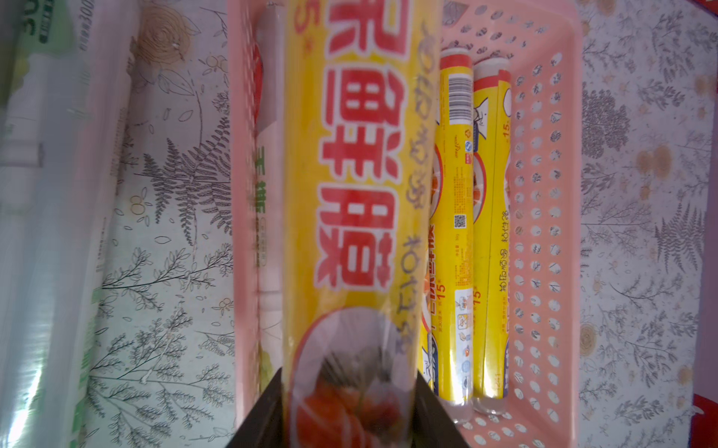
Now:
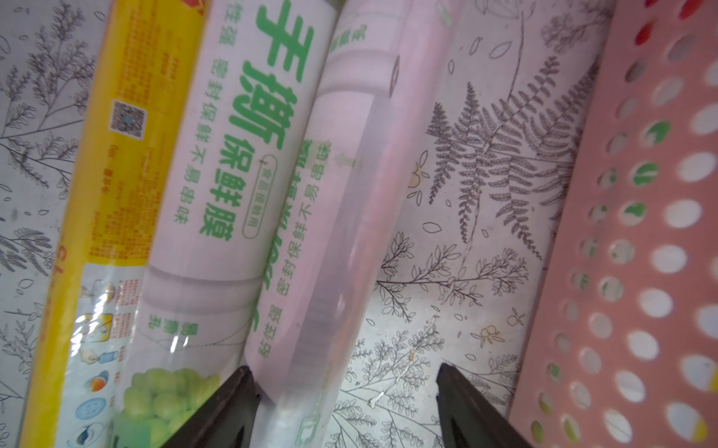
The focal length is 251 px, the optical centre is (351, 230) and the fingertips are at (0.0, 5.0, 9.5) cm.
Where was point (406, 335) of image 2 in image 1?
[161, 321]
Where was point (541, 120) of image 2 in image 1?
[227, 157]
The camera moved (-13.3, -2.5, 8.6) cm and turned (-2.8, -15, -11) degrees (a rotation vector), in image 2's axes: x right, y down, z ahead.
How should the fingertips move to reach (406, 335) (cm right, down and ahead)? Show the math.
In image 1: (161, 321)
Lens distortion: small
Corrected for the turn = (161, 321) rotated by (2.8, 15, 11) degrees = (240, 269)
Shift in x = 240 - 406 = -166 px
Pixels from centre = 240 - 351 = -111 px
Depth = (focal length · move right - pixels from centre · move ahead) / shift = (251 · (-13.3) - (-111) · 8.6) / (-166) = (-3338.3 - (-954.6)) / (-166) = -2383.7 / (-166) = 14.4 cm
Right of the camera ≈ 3.1 cm
Down from the camera ≈ 5.6 cm
From the fingertips = (right, down, depth) - fingertips = (3.1, 5.6, 14.4) - (0.0, 5.0, 9.5) = (3.1, 0.6, 4.9) cm
Between the fingers? no
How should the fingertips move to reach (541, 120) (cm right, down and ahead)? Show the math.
In image 1: (227, 157)
Lens distortion: small
Corrected for the turn = (227, 157) rotated by (2.8, 15, 11) degrees = (315, 135)
Shift in x = 315 - 541 = -226 px
Pixels from centre = 315 - 351 = -36 px
Depth = (focal length · move right - pixels from centre · move ahead) / shift = (251 · (-13.3) - (-36) · 8.6) / (-226) = (-3338.3 - (-309.6)) / (-226) = -3028.7 / (-226) = 13.4 cm
Right of the camera ≈ 10.2 cm
Down from the camera ≈ -5.5 cm
From the fingertips = (right, down, depth) - fingertips = (10.2, -5.5, 13.4) - (0.0, 5.0, 9.5) = (10.2, -10.5, 3.9) cm
Between the fingers? no
